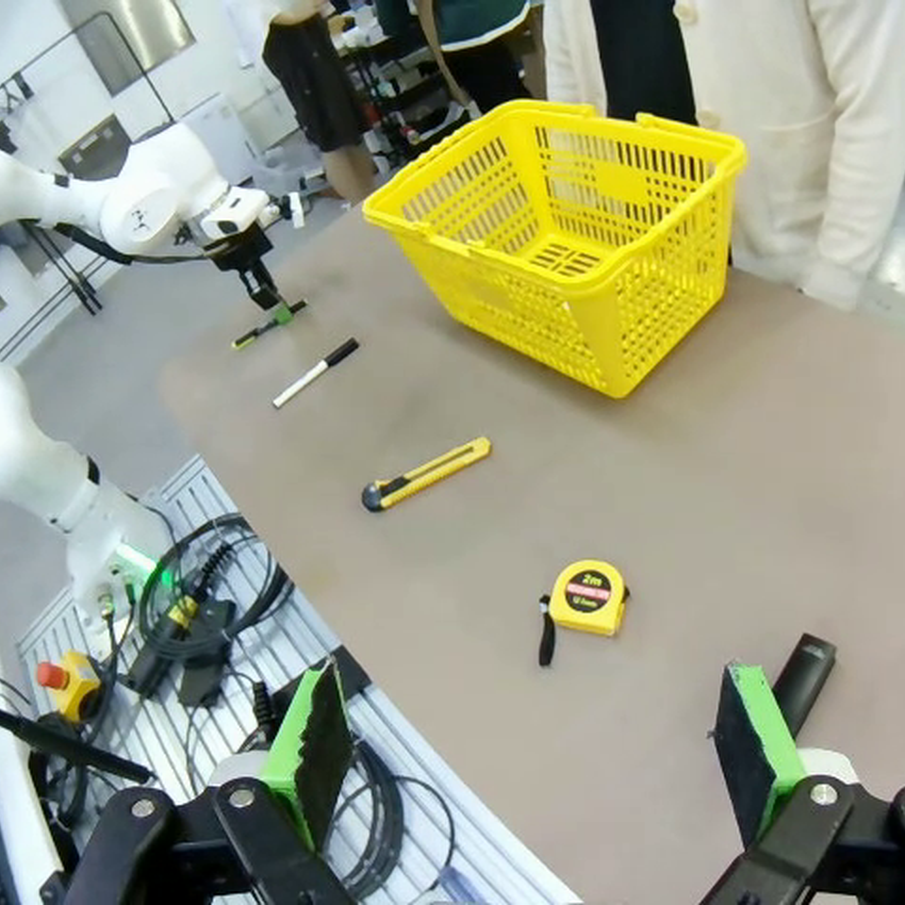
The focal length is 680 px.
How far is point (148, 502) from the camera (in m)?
1.03
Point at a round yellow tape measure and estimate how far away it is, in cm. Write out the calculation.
Pixel: (589, 594)
Endpoints: (543, 622), (625, 584)
Apparent size = √((625 - 543)² + (622 - 584)²) = 90 px
True size ≈ 7.5 cm
Distance from the camera = focal length · true size / apparent size = 680 · 7.5 / 90 = 56.7 cm
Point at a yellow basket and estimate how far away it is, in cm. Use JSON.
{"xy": [564, 227], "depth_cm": 85.5}
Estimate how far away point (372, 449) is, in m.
0.75
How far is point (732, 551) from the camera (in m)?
0.55
